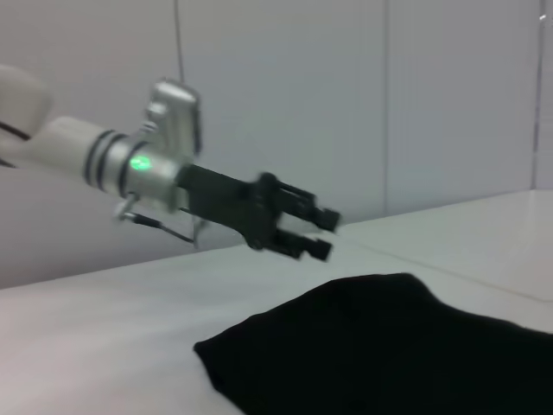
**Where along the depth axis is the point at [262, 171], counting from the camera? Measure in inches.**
Around 37.0 inches.

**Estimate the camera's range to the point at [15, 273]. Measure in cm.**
Roughly 80.3 centimetres.

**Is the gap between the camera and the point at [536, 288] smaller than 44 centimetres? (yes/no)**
no

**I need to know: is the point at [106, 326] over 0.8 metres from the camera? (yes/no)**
no

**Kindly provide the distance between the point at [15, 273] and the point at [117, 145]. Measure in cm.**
I'd say 44.1 centimetres.

